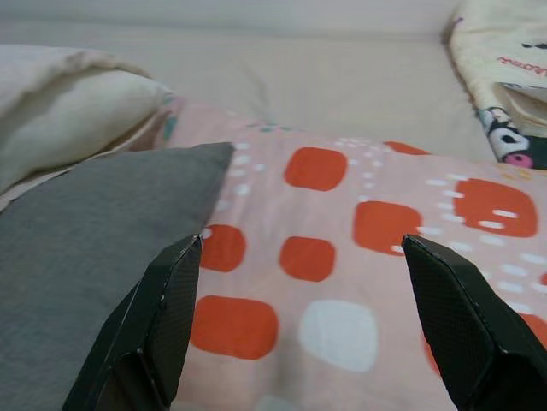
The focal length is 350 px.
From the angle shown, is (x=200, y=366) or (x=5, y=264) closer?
(x=5, y=264)

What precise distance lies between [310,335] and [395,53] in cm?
75.8

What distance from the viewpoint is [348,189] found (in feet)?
1.081

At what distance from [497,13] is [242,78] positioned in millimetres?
616

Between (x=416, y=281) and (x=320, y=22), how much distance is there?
873 millimetres

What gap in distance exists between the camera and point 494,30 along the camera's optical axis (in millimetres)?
804

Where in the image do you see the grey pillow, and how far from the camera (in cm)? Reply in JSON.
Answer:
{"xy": [94, 249], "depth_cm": 24.5}

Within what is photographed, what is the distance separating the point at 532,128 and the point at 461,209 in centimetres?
41.5

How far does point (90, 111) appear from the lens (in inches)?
13.94

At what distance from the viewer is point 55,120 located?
1.048 feet

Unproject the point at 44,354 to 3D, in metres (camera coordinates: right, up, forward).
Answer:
(-0.146, -0.096, 0.217)

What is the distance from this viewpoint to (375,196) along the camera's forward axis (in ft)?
1.057

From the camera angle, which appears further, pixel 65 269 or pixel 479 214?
pixel 479 214

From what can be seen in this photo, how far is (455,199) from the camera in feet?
1.028

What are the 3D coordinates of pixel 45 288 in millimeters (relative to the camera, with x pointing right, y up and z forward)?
(-154, -58, 231)

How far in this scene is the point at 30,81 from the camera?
0.289 metres

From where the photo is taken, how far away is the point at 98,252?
0.803 ft

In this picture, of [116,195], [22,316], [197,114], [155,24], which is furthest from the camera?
[155,24]
